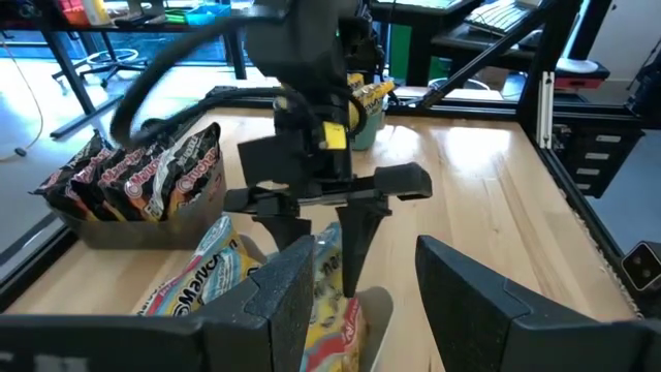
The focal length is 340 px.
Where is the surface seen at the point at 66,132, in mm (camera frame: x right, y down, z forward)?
(-1974, -417, 2445)

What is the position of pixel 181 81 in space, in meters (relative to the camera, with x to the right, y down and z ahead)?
(-1.468, -1.042, 3.203)

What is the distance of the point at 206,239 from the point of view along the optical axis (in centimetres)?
34.4

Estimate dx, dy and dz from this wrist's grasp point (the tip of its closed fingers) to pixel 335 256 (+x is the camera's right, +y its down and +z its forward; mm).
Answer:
(-9, 40, 181)

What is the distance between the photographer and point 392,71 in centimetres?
122.8

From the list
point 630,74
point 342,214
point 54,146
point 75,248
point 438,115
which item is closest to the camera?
point 342,214

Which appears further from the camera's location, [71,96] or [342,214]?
[71,96]

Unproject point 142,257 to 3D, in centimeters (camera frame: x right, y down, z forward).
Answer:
(-25.9, 9.3, 44.9)

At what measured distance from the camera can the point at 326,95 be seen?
0.854 feet

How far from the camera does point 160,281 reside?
1.375 feet

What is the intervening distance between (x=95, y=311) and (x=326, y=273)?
30.1cm

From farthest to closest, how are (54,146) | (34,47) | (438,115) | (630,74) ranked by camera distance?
(34,47), (630,74), (54,146), (438,115)

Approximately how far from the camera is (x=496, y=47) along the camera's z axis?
0.665 m

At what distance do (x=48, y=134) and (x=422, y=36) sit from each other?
2740 mm

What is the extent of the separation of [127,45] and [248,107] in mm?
3557

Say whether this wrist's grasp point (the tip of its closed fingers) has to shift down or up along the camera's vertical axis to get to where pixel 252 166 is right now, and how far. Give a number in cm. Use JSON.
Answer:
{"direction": "up", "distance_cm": 3.6}

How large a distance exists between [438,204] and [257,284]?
0.490 m

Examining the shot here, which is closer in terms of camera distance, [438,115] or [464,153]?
[464,153]

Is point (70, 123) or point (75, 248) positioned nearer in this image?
point (75, 248)

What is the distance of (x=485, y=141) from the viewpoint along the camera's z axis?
26.68 inches

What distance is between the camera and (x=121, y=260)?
44.5cm

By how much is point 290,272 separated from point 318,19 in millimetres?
194

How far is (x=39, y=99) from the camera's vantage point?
291.6cm

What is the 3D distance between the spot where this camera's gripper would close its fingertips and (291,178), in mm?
140

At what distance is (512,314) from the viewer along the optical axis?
5.9 centimetres

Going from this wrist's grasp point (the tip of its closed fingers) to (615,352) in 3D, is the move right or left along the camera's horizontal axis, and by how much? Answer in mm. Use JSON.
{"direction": "right", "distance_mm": 23}

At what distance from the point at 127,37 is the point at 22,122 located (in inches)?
54.14
